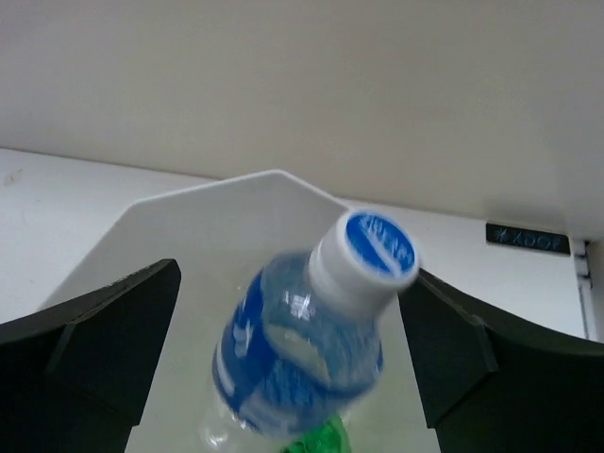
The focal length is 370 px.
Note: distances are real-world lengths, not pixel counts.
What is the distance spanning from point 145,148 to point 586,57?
51.4 centimetres

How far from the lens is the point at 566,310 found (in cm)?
45.1

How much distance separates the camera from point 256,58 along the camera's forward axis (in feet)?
1.165

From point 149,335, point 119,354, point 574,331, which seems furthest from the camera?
point 574,331

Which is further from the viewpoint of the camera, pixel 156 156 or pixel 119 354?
pixel 156 156

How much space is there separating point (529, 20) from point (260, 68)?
0.232 m

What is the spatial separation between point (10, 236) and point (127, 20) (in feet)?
1.269

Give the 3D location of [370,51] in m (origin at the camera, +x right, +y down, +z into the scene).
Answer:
(0.060, -0.160, 0.325)

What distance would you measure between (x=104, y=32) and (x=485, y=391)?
0.442 m

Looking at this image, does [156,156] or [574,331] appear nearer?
[574,331]

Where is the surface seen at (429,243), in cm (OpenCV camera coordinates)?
(17.3, 1.6, 50.1)

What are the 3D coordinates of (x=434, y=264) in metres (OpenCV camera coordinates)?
(0.175, 0.043, 0.488)

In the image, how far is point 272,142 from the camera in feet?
1.519

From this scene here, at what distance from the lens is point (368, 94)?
14.49 inches

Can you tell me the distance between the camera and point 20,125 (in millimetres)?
544

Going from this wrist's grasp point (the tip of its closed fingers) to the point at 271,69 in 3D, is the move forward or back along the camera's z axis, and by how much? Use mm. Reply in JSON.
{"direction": "forward", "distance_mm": 214}

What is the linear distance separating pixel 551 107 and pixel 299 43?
241 mm

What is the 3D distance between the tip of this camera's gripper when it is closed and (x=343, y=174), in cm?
36.0

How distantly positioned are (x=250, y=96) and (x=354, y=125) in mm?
118

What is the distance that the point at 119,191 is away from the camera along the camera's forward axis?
1.856ft

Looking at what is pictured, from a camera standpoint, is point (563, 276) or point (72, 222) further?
point (72, 222)

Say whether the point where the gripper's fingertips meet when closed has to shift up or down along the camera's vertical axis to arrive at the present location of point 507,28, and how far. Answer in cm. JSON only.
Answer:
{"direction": "up", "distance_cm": 17.5}

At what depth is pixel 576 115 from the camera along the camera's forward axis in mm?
343

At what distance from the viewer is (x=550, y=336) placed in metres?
0.077

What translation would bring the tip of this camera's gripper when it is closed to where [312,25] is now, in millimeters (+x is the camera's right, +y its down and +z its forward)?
(15, -194, 164)

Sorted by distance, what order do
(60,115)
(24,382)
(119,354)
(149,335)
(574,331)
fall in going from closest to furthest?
(24,382) < (119,354) < (149,335) < (574,331) < (60,115)

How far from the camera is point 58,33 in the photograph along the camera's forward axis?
38.3 centimetres
